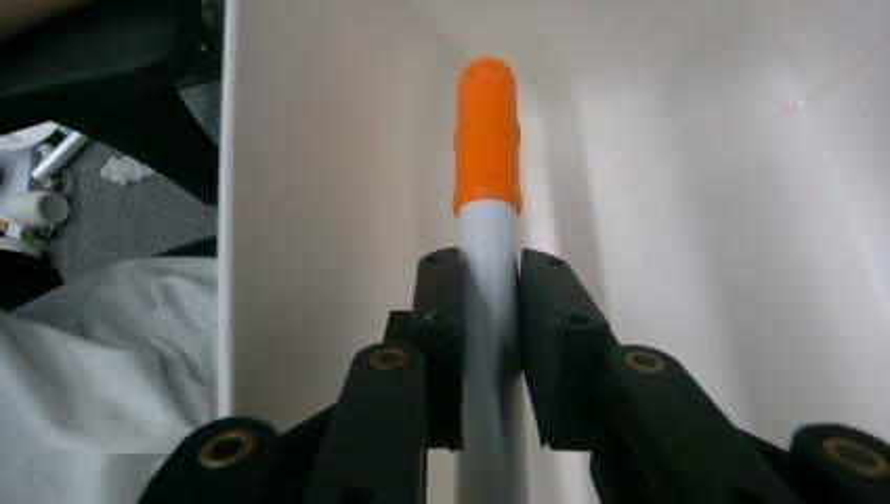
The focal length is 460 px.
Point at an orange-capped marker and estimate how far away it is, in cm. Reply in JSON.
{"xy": [485, 135], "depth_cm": 12.2}
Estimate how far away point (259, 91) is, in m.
0.09
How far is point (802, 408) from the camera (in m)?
0.16
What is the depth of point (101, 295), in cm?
37.7
